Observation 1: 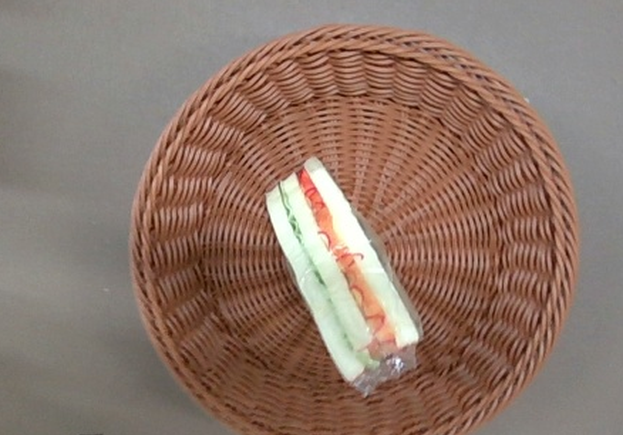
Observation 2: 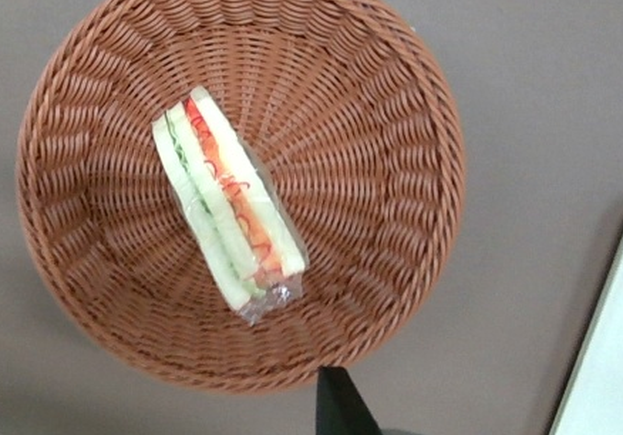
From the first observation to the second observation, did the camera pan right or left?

right

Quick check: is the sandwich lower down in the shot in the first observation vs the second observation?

yes

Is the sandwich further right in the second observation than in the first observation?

no

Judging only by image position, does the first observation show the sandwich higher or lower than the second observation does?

lower

